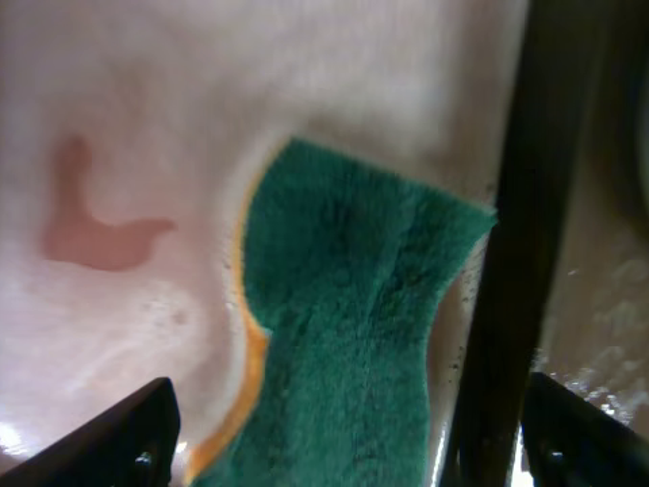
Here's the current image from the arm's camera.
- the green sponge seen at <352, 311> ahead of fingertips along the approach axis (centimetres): 3
